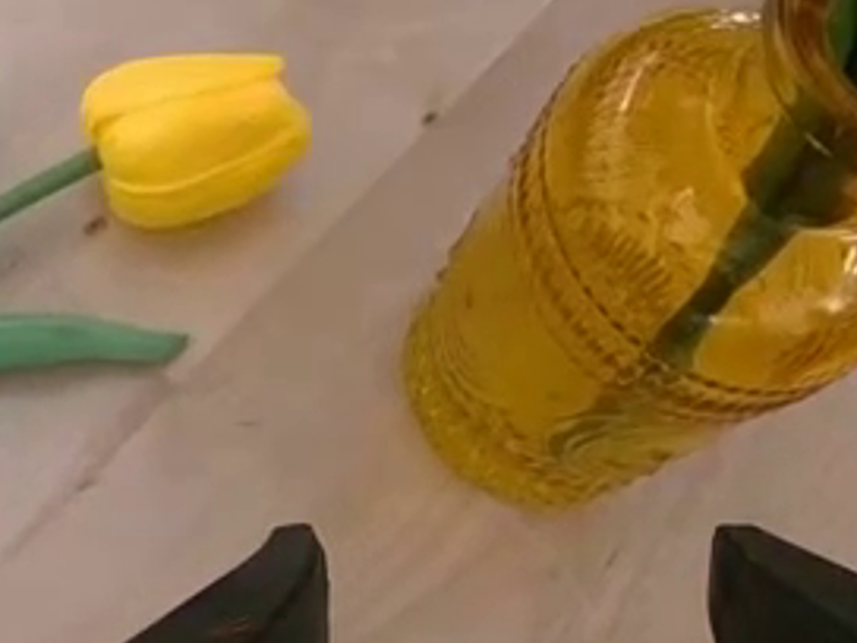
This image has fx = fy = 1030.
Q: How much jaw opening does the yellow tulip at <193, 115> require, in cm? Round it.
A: Approx. 4 centimetres
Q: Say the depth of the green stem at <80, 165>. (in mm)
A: Approx. 204 millimetres
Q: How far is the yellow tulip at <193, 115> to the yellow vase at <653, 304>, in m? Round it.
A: Approx. 0.11 metres
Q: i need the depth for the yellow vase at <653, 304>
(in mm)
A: Approx. 145 millimetres
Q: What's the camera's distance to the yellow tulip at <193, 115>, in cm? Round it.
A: Approx. 20 centimetres
